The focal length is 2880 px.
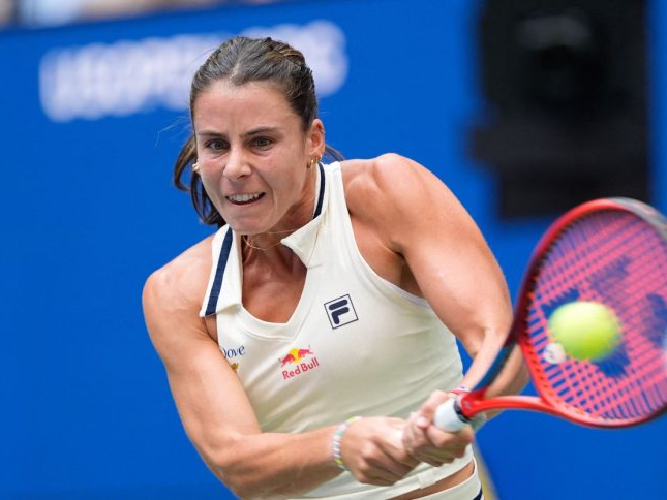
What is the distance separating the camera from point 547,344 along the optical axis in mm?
5196

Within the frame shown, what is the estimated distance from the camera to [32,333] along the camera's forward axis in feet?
38.3

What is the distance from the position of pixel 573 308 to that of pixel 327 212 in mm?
978

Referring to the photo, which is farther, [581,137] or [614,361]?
[581,137]

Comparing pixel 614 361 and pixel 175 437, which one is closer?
pixel 614 361

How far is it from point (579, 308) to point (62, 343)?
22.0ft

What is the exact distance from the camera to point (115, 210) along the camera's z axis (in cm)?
1140

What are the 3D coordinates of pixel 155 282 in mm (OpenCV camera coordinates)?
(-373, 68, 6050)

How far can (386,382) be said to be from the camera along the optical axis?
591cm

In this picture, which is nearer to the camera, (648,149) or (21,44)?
(648,149)

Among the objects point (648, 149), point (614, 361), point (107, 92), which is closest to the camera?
point (614, 361)

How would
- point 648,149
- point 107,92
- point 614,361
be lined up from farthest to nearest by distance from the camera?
point 107,92 > point 648,149 > point 614,361

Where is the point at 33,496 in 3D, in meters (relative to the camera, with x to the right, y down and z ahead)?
(-1.20, 0.99, 11.53)

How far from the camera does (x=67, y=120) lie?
11.6 metres

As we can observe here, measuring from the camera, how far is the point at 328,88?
10.6m

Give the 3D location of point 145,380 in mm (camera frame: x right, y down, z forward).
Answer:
(-730, 508, 11202)

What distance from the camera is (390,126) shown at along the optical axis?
34.1 feet

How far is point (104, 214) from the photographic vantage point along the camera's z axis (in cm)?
1145

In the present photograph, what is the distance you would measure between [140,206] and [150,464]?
1.02m

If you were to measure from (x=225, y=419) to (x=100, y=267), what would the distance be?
19.0 ft

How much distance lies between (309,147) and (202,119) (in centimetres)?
32

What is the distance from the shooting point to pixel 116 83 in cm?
1125

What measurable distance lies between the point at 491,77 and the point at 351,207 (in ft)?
13.3
